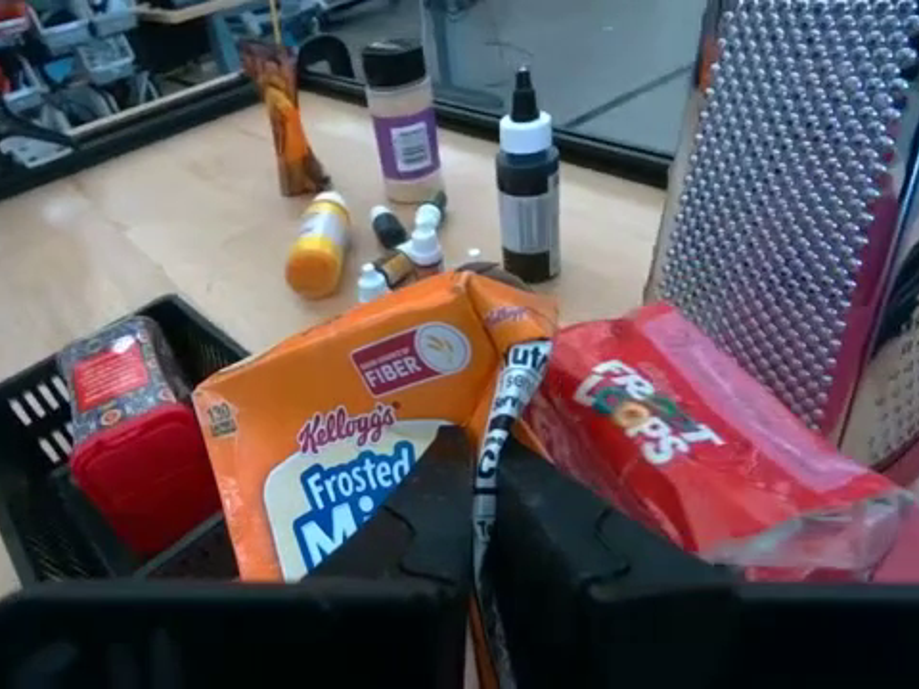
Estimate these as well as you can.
To put the white cap @ [376, 276] at the small jar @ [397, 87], which way in the frame must it move? Answer with up or down.
Up.
Image-space vertical direction needed to move the orange cereal box @ [324, 412] onto the white cap @ [376, 276]: up or down?
Up.
If the robot picked up the orange cereal box @ [324, 412] and set it down at the small jar, would the object move farther from the camera or closer to the camera?
Farther.
Assess: is the small jar too wide for a finger spread of 9 centimetres? Write 1 for yes and 0 for no.
0
Camera-relative depth: does the orange cereal box @ [324, 412] move closer or farther to get to the white cap @ [376, 276]?
Farther.
